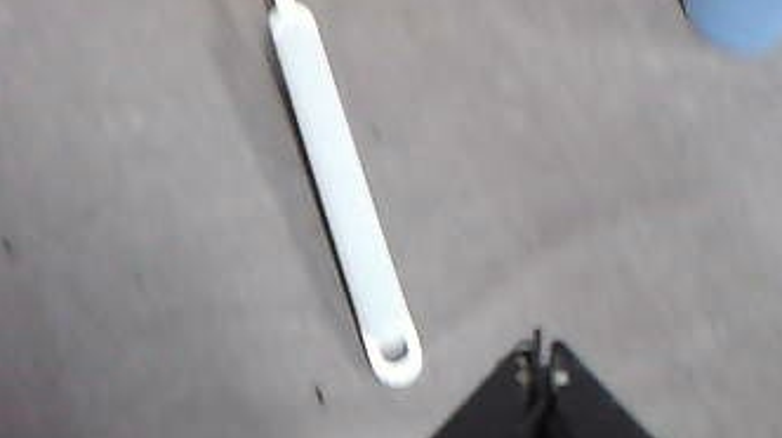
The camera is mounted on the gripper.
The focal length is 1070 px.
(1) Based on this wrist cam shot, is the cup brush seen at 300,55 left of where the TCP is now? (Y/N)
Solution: Y
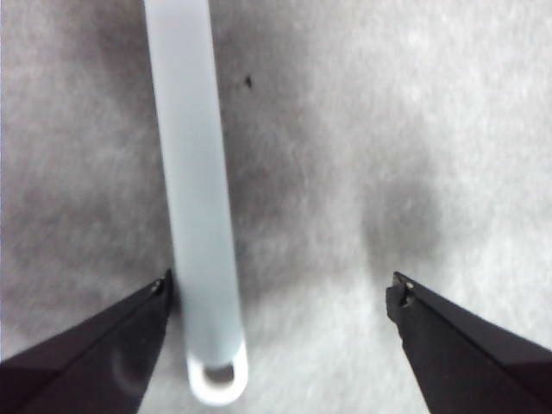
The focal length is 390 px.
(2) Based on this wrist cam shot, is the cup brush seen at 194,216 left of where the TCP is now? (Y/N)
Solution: Y
